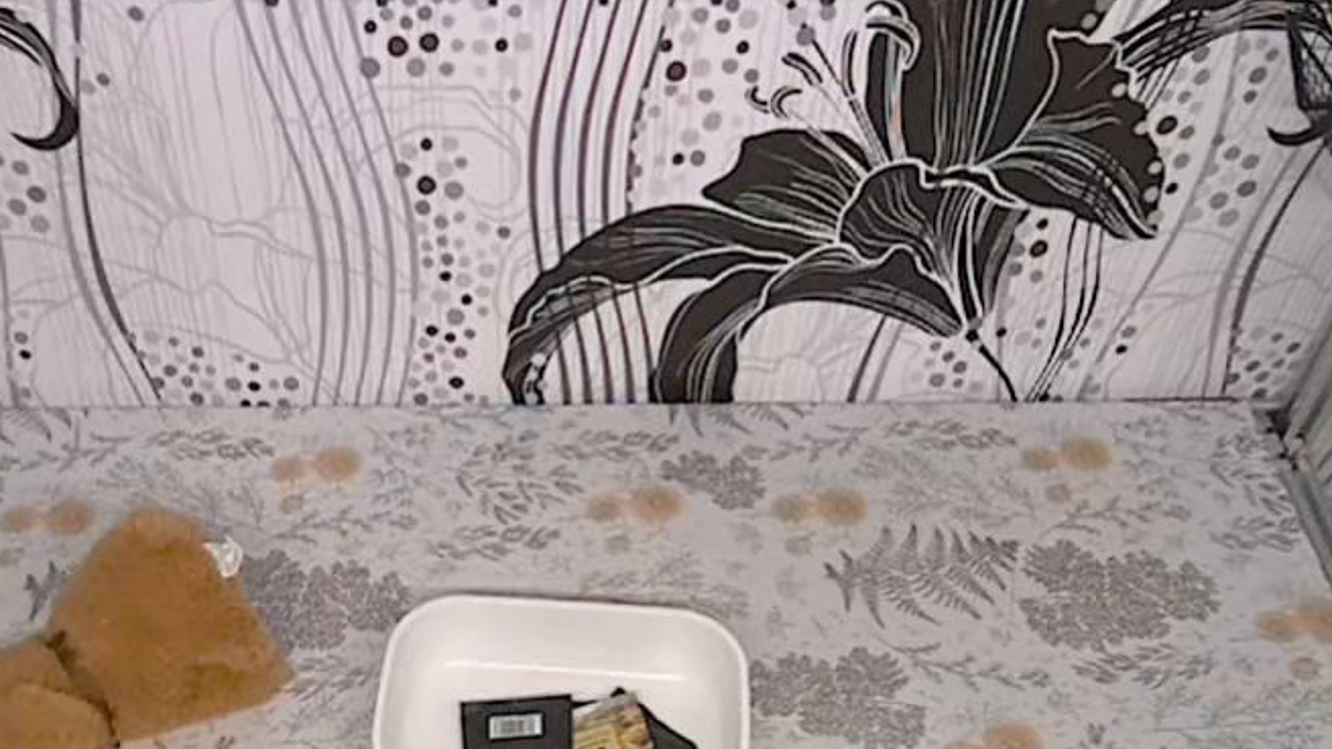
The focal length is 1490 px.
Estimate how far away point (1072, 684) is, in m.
1.069
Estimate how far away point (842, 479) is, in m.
1.202
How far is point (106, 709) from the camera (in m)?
0.979
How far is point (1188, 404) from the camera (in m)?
1.258
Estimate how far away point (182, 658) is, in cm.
98.4
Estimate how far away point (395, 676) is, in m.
1.003
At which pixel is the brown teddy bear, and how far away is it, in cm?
(159, 629), 97.1 cm
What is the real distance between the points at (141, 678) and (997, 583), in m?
0.631
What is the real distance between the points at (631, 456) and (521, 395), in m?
0.115
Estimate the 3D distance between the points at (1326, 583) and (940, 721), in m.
0.340
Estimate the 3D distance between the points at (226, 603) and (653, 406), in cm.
44.2
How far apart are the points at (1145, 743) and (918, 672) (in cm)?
16.1
